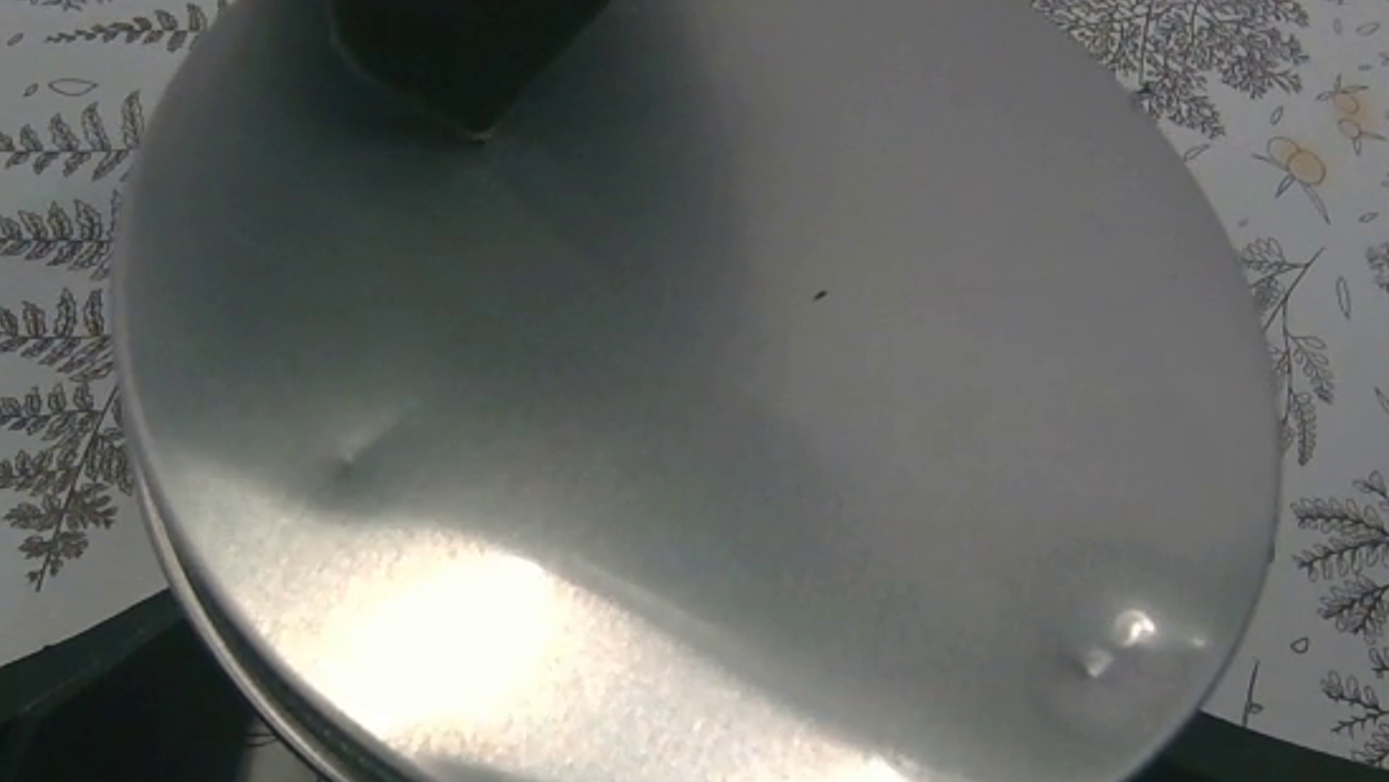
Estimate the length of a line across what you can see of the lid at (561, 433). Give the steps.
Physical size ≈ 8.0 cm
Edge pixels: (148, 511), (1252, 304)
Apparent size = sqrt((1252 - 148)^2 + (511 - 304)^2) = 1123 px
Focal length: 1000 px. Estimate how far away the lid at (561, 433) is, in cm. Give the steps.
Depth = focal length * physical size / apparent size = 1000 * 8.0 / 1123 = 7.1 cm
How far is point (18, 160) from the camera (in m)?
0.179
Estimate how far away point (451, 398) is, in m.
0.064
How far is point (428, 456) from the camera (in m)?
0.063
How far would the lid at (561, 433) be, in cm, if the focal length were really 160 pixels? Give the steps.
Depth = focal length * physical size / apparent size = 160 * 8.0 / 1123 = 1.1 cm
